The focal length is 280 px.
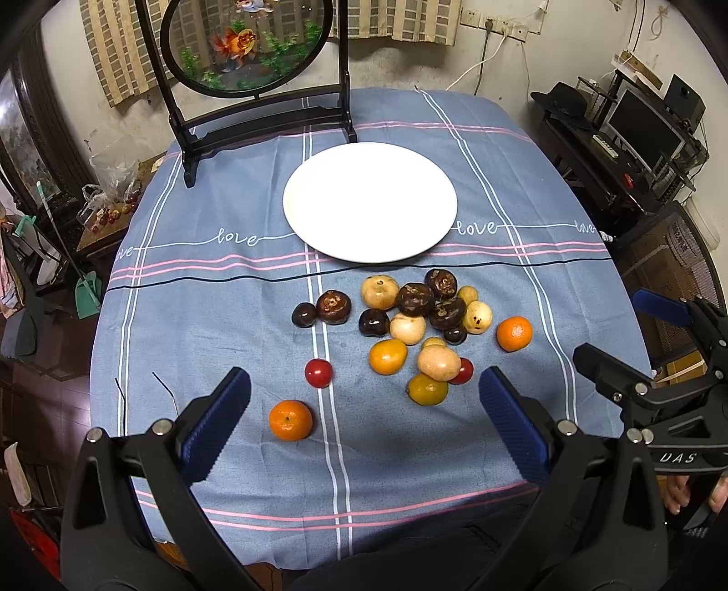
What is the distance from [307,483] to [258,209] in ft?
1.287

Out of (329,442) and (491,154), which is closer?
(329,442)

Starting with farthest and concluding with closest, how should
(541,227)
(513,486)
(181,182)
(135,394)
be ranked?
(181,182) → (541,227) → (135,394) → (513,486)

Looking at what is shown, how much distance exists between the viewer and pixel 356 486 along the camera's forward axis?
23.9 cm

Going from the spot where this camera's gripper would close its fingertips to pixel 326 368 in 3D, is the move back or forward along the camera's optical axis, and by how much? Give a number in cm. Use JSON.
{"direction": "forward", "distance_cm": 15.9}

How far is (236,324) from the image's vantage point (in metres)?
0.325

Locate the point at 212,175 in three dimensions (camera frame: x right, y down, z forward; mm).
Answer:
(-297, -222, 459)

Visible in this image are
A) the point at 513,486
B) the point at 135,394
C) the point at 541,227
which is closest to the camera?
the point at 513,486

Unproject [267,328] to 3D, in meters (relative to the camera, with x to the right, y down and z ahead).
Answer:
(-0.118, 0.049, 0.326)

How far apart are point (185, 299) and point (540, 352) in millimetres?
487

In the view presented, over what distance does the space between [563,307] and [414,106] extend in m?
0.540

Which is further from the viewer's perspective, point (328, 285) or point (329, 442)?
point (328, 285)

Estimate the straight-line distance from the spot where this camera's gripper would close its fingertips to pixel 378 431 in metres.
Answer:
0.185

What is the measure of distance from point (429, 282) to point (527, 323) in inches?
5.33

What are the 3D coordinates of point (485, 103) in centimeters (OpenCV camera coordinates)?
(33.7, -51.3, 59.9)

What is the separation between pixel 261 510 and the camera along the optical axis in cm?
21.5

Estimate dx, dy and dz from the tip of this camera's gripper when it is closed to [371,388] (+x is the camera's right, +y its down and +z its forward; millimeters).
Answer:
(9, 76, 165)

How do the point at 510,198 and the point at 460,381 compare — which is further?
the point at 510,198

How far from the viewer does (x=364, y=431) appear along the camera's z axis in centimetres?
27.2

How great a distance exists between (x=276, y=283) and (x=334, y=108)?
38.5cm

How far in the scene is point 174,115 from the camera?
1.208 ft

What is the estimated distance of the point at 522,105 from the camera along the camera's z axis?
1.049 m

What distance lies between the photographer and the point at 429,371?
263 millimetres

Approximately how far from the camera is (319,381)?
285 mm

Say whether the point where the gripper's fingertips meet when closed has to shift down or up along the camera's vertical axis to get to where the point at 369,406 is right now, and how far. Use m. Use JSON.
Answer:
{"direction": "down", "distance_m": 0.094}

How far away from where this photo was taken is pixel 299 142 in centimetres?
50.8

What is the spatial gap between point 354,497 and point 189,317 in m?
0.303
